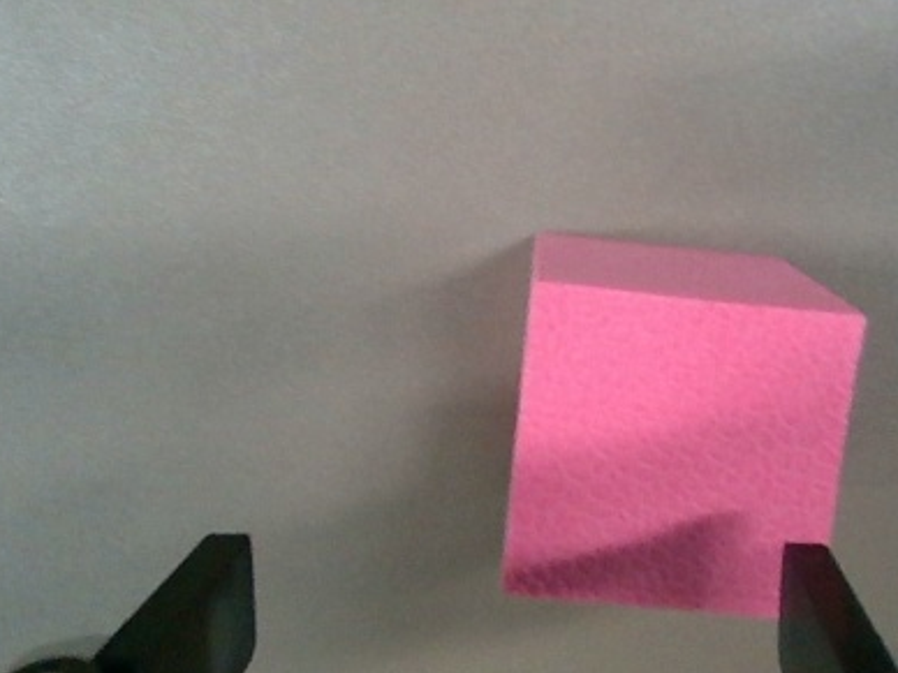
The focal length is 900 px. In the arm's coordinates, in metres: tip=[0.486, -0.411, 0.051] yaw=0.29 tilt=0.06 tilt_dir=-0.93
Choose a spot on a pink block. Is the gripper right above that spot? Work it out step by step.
Pink block: pixel (688, 375)
Spot straight below the gripper: (517, 587)
Error right in the picture ≈ 0.031 m
Error up in the picture ≈ 0.040 m
Picture right, in the arm's axes = (cos(yaw), sin(yaw)) = (cos(0.29), sin(0.29)) = (0.958, 0.286)
Picture up, in the arm's axes = (-sin(yaw), cos(yaw)) = (-0.286, 0.958)
Move = error right × picture right + error up × picture up = 0.031 × (0.958, 0.286) + 0.040 × (-0.286, 0.958) = (0.018, 0.047) m
Target = tip + move = (0.486, -0.411) + (0.018, 0.047) = (0.504, -0.364) m
Distance to move = √(0.018² + 0.047²) = 0.050 m
Lined up (within 0.02 m)? 0.050 ≥ 0.02, so no
